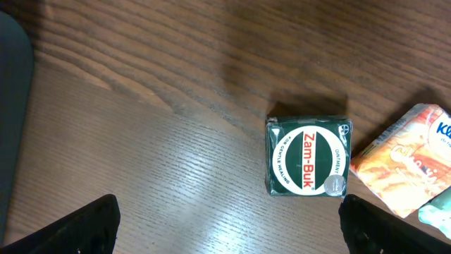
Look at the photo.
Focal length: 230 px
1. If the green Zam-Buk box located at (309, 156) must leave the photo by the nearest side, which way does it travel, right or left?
right
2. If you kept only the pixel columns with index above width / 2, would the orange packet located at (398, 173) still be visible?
yes
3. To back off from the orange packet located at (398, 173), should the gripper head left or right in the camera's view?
left
